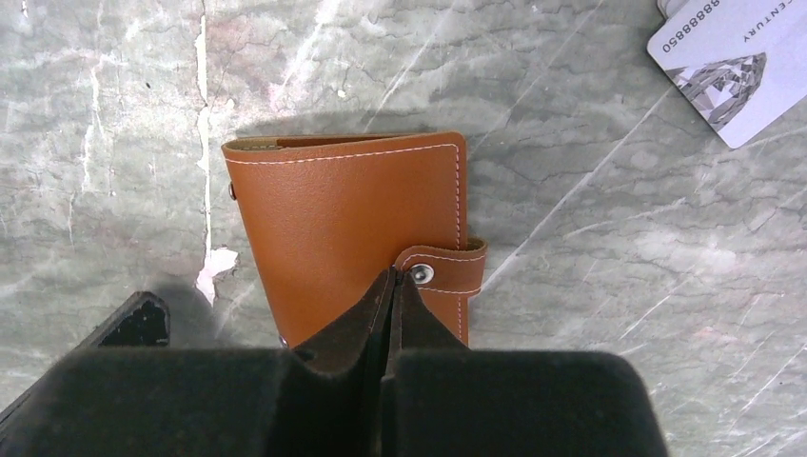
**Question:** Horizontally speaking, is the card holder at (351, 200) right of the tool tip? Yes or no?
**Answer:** no

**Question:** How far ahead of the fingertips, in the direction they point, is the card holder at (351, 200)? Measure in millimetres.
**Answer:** 11

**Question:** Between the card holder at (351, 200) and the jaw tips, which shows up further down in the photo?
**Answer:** the jaw tips

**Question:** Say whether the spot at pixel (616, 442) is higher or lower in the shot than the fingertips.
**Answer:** lower

